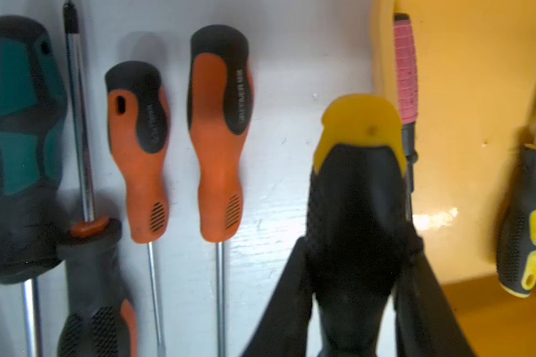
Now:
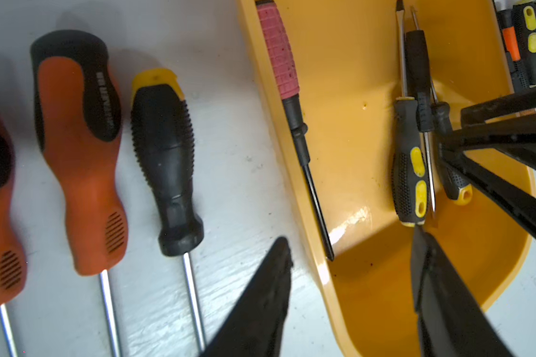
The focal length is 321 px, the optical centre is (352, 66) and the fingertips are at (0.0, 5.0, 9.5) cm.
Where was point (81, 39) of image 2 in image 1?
[229, 37]
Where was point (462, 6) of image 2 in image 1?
out of view
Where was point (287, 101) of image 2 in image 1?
[405, 127]
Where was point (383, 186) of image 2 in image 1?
[486, 235]
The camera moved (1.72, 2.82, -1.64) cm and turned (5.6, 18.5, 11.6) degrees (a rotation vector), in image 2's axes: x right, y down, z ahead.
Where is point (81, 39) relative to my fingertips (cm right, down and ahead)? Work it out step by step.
In image 1: (229, 37)
Lens distortion: small
Without the rotation = (229, 37) rotated by (-5.6, -18.5, -11.6) degrees = (88, 108)
Disparity in y = 108 − 39 = 69 px
Pixels from centre = 108 − 66 = 42 px
Depth = (focal length × move down − pixels from centre × move ahead) / disparity = (321 × 2.82 − 42 × (-1.64)) / 69 = (905.22 − (-68.88)) / 69 = 974.1 / 69 = 14.1 cm
Right of the camera = (x − centre x) × depth / focal length = (81 − 352) × 14.1 / 321 = -11.9 cm
Down from the camera = (y − centre y) × depth / focal length = (39 − 66) × 14.1 / 321 = -1.2 cm
Offset = (right, down, depth) − fingertips = (-11.9, -1.2, 14.1) − (0.0, 5.0, 9.5) = (-11.9, -6.2, 4.6) cm
Is that point where the fingertips would close? no
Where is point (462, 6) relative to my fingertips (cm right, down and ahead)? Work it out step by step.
In image 1: out of view, so can't triangulate
Depth ≈ 23.0 cm
Right of the camera ≈ 7.9 cm
Down from the camera ≈ -4.0 cm
Offset = (right, down, depth) − fingertips = (7.9, -4.0, 23.0) − (0.0, 5.0, 9.5) = (7.9, -9.0, 13.5) cm
Is that point where the fingertips would close? no
